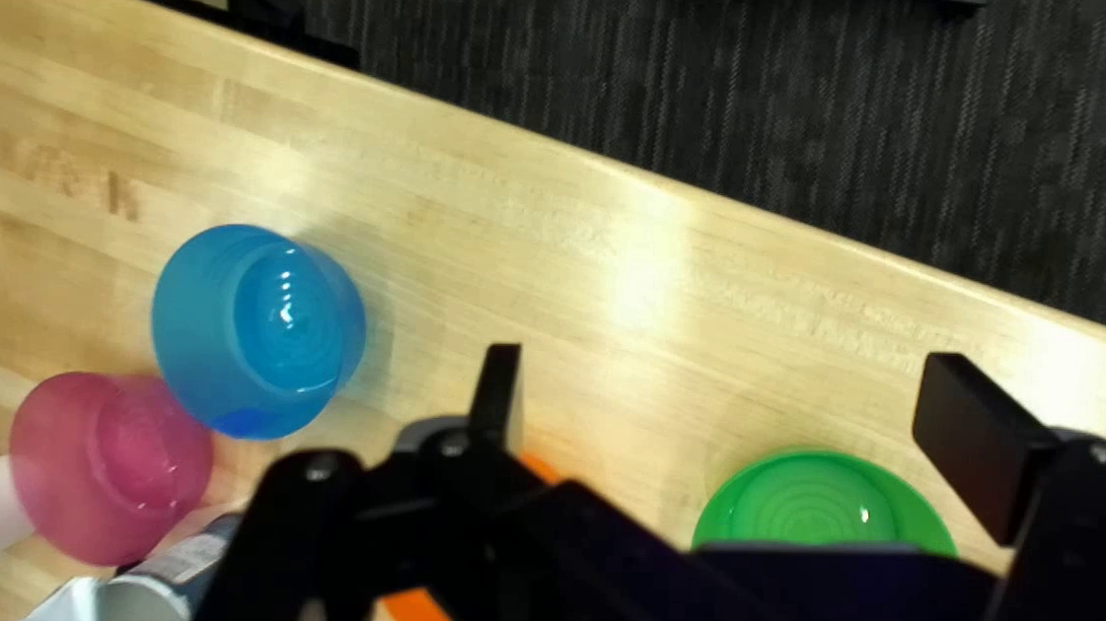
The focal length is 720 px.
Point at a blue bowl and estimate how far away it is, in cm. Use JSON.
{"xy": [256, 329], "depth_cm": 44.4}
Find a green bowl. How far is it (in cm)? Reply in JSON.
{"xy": [811, 503], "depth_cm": 38.1}
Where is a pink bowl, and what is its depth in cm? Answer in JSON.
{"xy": [116, 468], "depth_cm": 46.4}
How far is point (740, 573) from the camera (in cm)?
8.8
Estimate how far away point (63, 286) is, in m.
0.475
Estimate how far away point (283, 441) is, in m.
0.454
